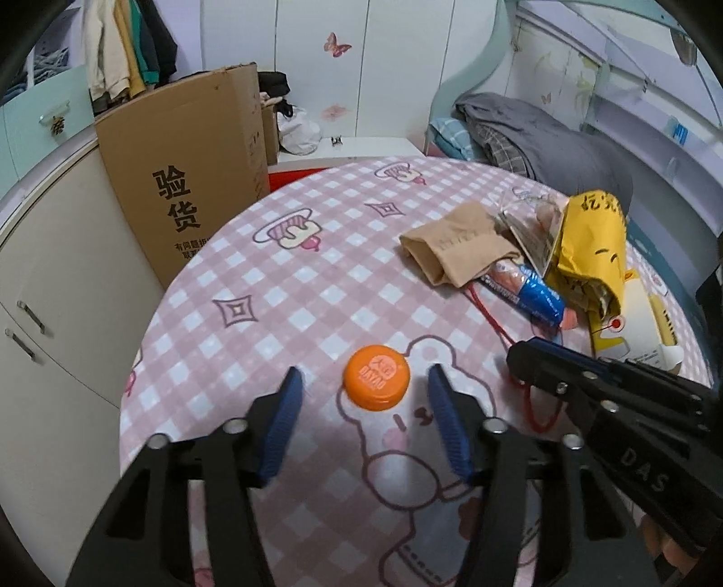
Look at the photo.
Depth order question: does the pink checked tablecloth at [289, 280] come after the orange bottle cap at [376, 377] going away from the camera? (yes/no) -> Yes
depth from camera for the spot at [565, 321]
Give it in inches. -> 5.5 inches
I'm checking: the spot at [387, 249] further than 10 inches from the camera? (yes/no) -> No
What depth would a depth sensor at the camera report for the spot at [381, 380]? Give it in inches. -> 4.5 inches
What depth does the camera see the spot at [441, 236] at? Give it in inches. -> 6.4 inches
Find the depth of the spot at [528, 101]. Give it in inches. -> 42.2 inches
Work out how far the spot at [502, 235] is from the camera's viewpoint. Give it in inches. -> 6.6 inches
